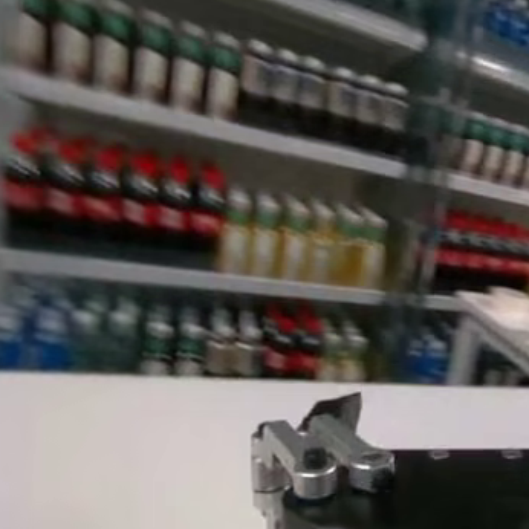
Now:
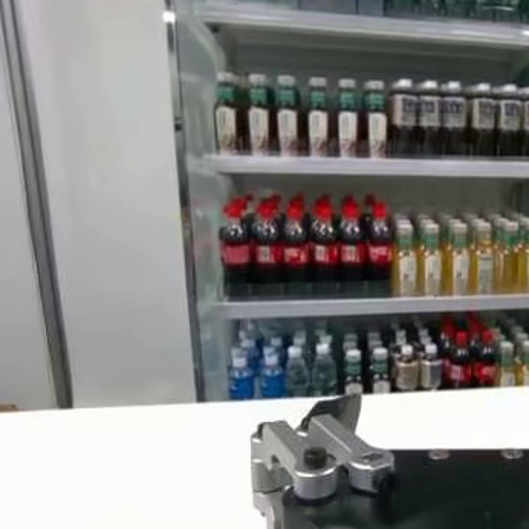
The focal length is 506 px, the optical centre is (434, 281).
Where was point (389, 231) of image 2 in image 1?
[222, 202]
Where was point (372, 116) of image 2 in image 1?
[218, 74]
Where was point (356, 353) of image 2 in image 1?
[165, 329]
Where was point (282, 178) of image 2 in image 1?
[100, 118]
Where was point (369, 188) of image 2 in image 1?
[206, 152]
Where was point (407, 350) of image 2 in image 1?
[226, 332]
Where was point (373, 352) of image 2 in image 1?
[187, 329]
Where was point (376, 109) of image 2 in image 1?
[225, 67]
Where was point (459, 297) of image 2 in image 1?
[290, 282]
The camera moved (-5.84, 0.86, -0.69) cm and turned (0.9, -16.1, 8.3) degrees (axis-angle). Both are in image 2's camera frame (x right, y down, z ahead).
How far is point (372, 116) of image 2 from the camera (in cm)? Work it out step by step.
Match in image 1: (218, 74)
Lens distortion: small
Without the rotation = (218, 74) rotated by (-0.9, 16.1, -8.3) degrees = (348, 120)
Shift in x = 348 - 372 = -24 px
Pixels from centre = 348 - 434 = -86 px
Depth = (focal length · move right - pixels from centre · move ahead) / shift = (506 · (-5.84) - (-86) · (-0.69)) / (-24) = (-2955.04 - 59.34) / (-24) = -3014.38 / (-24) = 125.6 cm
